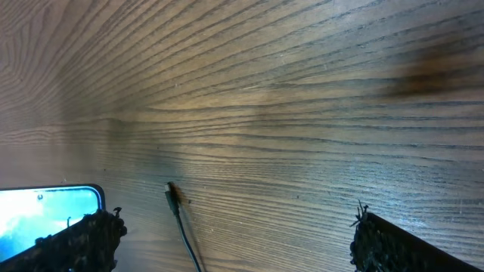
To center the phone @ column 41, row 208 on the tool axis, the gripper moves 5.4 in left and 1.8 in down.
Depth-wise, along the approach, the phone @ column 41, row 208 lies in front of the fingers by 2.3 in.
